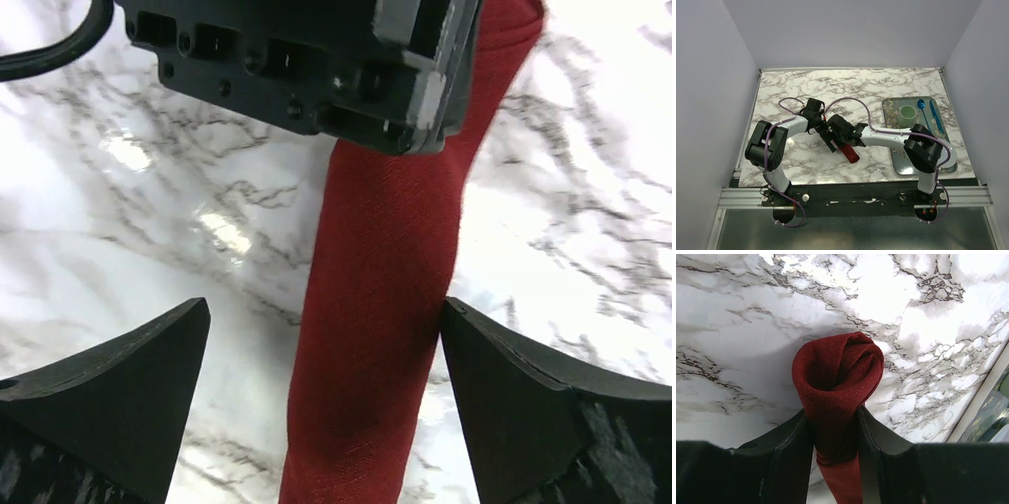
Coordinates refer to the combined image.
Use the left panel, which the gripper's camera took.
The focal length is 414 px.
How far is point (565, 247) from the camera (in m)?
0.181
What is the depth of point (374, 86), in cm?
6.6
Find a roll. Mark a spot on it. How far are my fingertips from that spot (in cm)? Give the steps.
Where the fingertips would meet: pixel (321, 308), depth ≈ 14.9 cm
Roll: pixel (383, 315), depth ≈ 14.0 cm
Forward = object depth - fingertip depth = 14.0 - 14.9 = -0.9 cm
Right of the fingertips ≈ 2.1 cm
Down from the fingertips ≈ 0.1 cm
Distance = √(forward² + right² + down²) = √((-0.9)² + 2.1² + 0.1²) = 2.3 cm
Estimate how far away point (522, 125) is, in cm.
17.1
